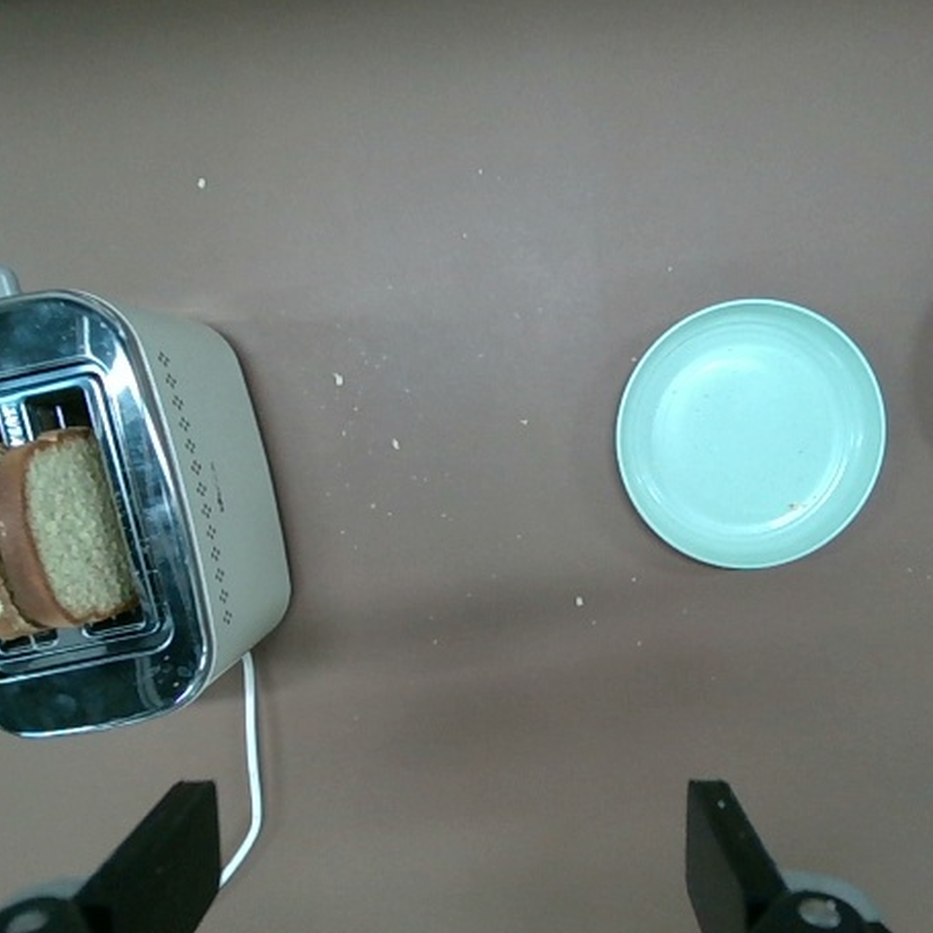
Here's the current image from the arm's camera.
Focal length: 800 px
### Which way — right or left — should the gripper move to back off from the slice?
right

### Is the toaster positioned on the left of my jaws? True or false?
True.

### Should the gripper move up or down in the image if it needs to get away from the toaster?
down

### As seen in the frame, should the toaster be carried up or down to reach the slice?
down

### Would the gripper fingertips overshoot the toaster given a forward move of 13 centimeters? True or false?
False.

